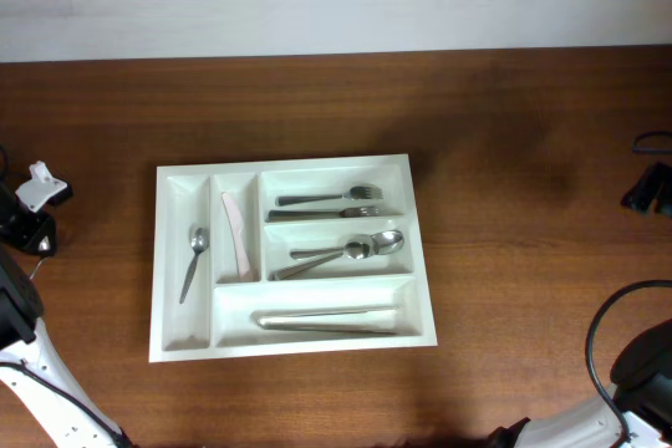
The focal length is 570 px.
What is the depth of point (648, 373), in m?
0.48
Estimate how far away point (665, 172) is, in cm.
72.3
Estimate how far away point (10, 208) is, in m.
0.81
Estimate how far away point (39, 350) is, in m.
0.60
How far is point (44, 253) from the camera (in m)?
0.91
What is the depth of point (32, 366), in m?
0.60
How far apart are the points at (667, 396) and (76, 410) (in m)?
0.58
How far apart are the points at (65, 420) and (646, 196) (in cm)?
75.4
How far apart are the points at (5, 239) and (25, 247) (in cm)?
3.8
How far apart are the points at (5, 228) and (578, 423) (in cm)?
78.0
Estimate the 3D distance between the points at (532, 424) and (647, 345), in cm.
22.7
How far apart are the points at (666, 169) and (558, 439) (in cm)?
37.3
